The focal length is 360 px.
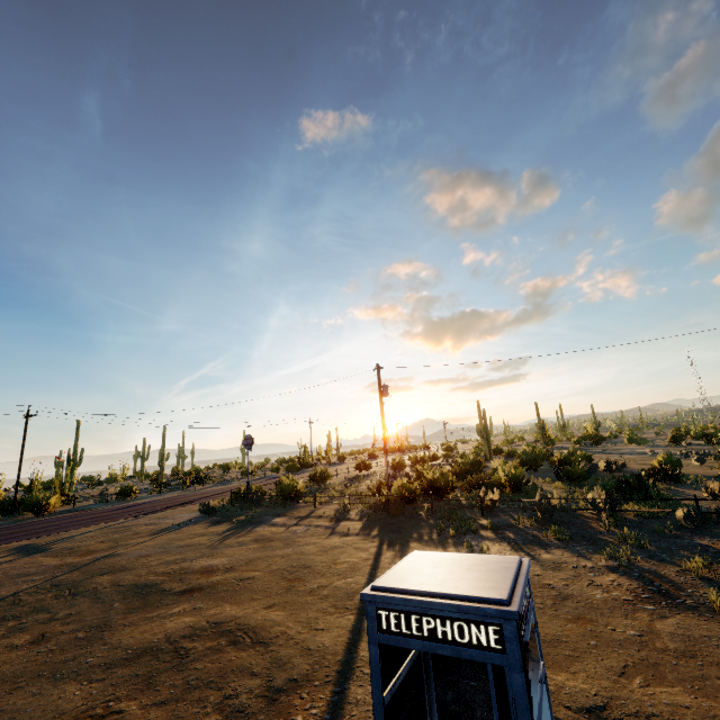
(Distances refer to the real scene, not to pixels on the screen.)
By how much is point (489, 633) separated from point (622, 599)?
8438 millimetres

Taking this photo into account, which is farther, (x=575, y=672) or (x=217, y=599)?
(x=217, y=599)

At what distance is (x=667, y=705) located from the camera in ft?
15.9

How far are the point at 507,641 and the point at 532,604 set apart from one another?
886mm

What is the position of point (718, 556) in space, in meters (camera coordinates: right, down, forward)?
(9.85, 5.40, 9.90)

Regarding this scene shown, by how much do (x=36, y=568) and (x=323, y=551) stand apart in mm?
10447

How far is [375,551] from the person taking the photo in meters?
12.6

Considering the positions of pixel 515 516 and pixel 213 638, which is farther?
pixel 515 516

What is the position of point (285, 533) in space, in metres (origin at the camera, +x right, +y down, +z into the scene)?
(-3.30, 7.67, 15.88)

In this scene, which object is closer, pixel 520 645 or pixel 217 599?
pixel 520 645

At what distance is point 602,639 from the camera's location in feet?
21.4

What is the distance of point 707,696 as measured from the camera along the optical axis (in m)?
4.97

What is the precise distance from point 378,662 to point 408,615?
0.39 meters

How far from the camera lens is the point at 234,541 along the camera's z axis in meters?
15.0

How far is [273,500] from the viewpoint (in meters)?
25.1

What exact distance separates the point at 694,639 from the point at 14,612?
15418 mm

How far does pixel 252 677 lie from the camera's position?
6.10 metres

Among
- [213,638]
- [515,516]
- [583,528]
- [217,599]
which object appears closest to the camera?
[213,638]

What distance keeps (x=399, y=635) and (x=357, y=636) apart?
6051mm

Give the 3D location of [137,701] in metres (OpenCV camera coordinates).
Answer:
(-3.55, 5.45, 5.75)

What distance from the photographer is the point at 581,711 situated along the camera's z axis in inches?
191

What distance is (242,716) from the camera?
5270mm

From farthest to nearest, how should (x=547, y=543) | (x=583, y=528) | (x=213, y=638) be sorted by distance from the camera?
(x=583, y=528), (x=547, y=543), (x=213, y=638)
